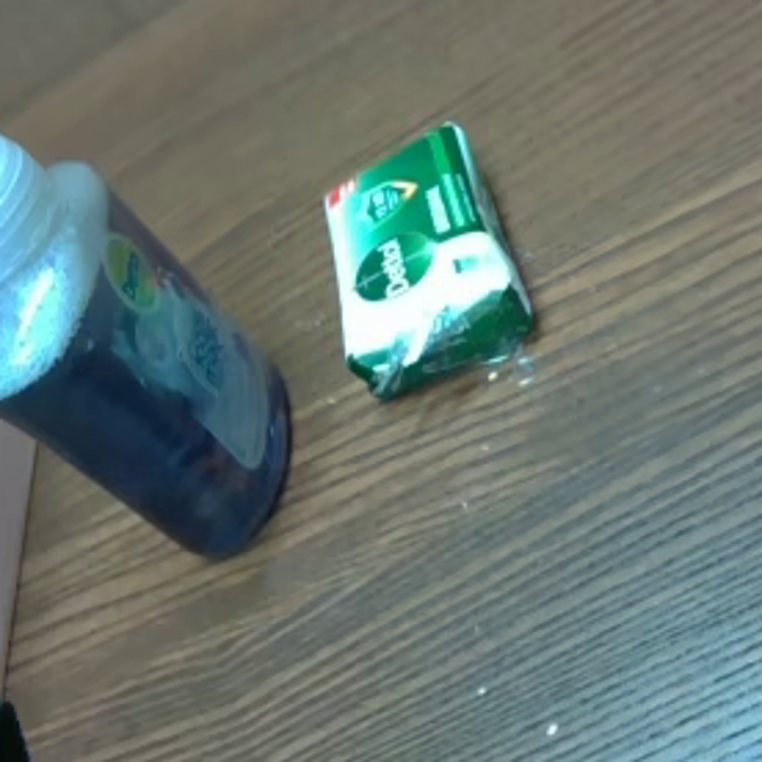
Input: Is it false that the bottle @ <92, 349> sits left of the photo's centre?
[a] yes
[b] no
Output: [b] no
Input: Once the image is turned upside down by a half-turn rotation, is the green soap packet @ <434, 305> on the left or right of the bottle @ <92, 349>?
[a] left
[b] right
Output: [a] left
